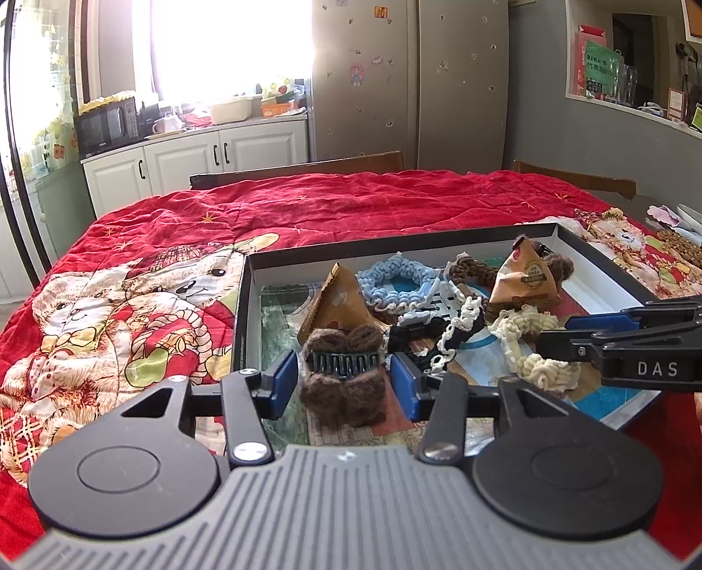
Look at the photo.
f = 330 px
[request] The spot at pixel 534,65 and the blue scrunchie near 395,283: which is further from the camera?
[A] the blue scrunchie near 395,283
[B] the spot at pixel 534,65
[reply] [B] the spot at pixel 534,65
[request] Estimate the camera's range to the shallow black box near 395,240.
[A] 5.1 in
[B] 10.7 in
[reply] [B] 10.7 in
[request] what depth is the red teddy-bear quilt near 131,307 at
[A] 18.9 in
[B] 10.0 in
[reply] [B] 10.0 in
